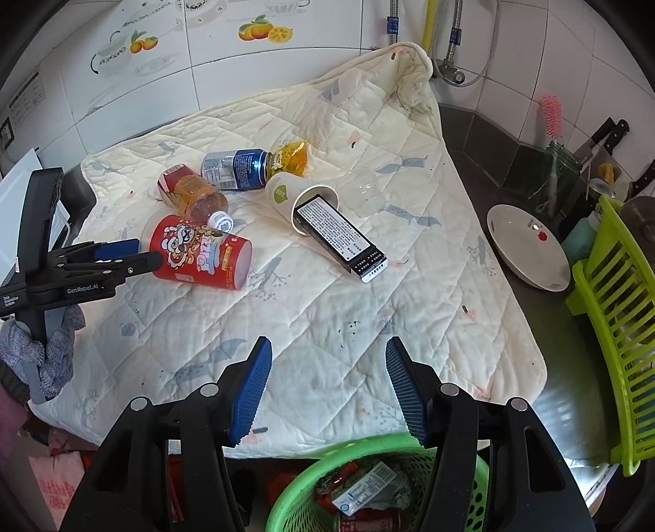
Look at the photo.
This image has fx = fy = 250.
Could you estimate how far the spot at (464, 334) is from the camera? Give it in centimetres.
24.2 centimetres.
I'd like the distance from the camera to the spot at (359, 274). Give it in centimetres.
27.0 centimetres.
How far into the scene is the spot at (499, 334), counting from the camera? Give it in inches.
9.4 inches.
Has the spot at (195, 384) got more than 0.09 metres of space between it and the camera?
Yes.
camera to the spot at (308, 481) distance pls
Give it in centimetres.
19.2 centimetres.
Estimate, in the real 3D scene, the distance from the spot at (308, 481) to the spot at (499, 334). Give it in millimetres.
263 millimetres.
